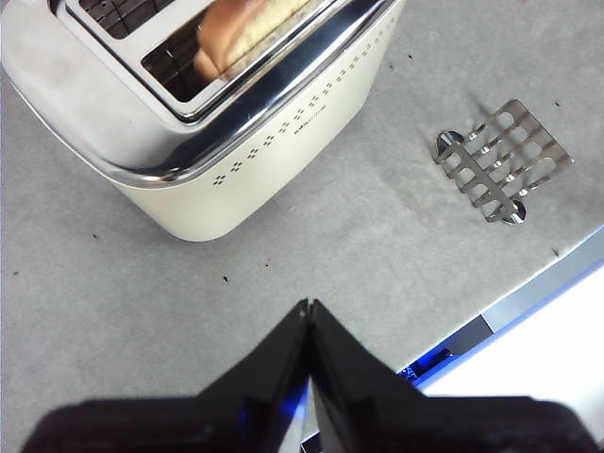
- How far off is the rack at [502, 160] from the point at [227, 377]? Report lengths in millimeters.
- The distance is about 421 millimeters.
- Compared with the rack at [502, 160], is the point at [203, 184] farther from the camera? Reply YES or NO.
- NO
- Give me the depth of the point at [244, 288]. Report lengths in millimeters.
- 388 millimeters from the camera.
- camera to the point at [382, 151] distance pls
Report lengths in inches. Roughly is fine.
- About 17 inches.
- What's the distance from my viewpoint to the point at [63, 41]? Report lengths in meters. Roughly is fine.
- Its depth is about 0.23 meters.
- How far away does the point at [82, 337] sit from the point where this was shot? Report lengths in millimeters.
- 367 millimeters, roughly.
